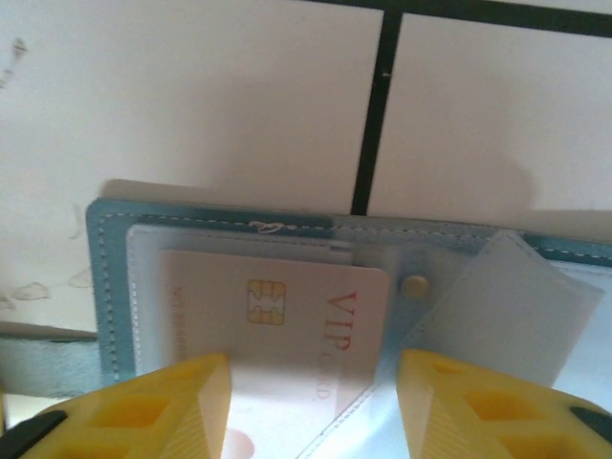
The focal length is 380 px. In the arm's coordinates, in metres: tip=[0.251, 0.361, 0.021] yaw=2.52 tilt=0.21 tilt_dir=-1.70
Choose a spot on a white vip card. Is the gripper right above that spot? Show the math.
White vip card: pixel (296, 324)
Going straight down, the gripper lands at: (314, 368)
Error right in the picture ≈ -0.004 m
Error up in the picture ≈ 0.012 m
Picture right, in the arm's axes = (cos(yaw), sin(yaw)) = (cos(2.52), sin(2.52)) = (-0.813, 0.582)
Picture up, in the arm's axes = (-sin(yaw), cos(yaw)) = (-0.582, -0.813)
Move = error right * picture right + error up * picture up = -0.004 * (-0.813, 0.582) + 0.012 * (-0.582, -0.813) = (-0.004, -0.012) m
New position = tip + move = (0.251, 0.361) + (-0.004, -0.012) = (0.247, 0.349) m
Distance to move = sqrt((-0.004)^2 + (-0.012)^2) = 0.013 m
Lined up (within 0.02 m)? 0.013 < 0.02, so yes
